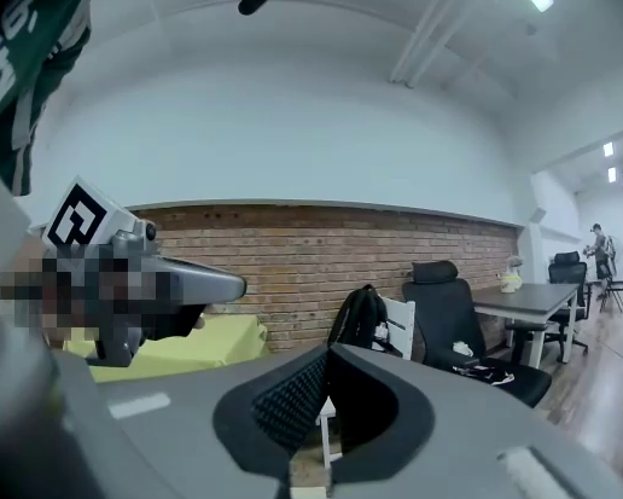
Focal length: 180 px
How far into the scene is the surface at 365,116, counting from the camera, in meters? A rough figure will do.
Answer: 1.18 m
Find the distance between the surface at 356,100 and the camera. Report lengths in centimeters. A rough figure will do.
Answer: 119 cm
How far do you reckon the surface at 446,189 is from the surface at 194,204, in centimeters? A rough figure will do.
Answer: 180 cm
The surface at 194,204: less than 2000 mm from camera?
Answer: yep
